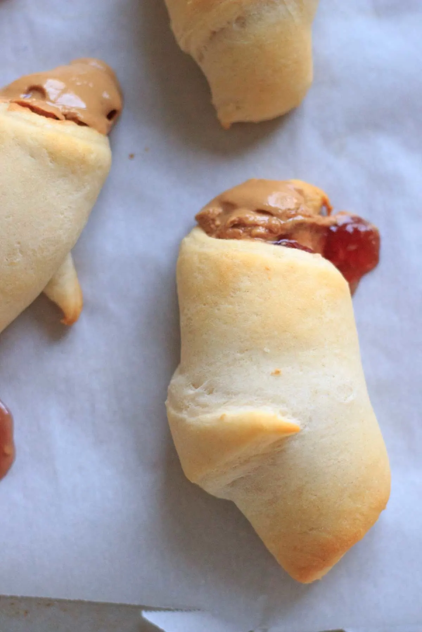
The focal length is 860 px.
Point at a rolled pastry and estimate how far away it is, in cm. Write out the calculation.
Position in the image: (277, 376)
Edges: (242, 187), (312, 579)
Size in pixels = sqrt((312 - 242)^2 + (579 - 187)^2) = 398 px
Actual size ≈ 10.0 cm
Distance from the camera = focal length * actual size / size in pixels = 860 * 10.0 / 398 = 21.6 cm
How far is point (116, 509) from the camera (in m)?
0.239
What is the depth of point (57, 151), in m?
0.219
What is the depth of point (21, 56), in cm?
24.4
